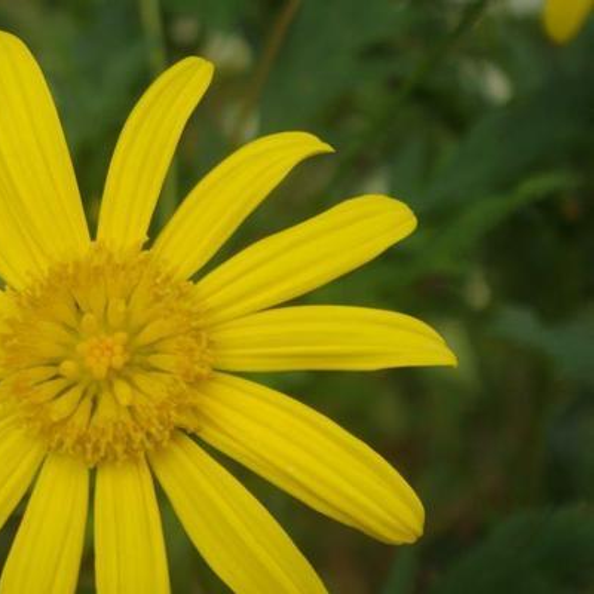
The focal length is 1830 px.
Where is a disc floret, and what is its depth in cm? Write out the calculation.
Pixel: (106, 355)
Opposite edges: (92, 464), (116, 253)
Size in pixels = √((116 − 92)² + (464 − 253)²) = 212 px
Real size ≈ 1.8 cm
Distance = focal length × real size / size in pixels = 1830 × 1.8 / 212 = 15.5 cm
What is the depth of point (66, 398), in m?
0.15
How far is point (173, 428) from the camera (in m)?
0.15
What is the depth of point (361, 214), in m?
0.15
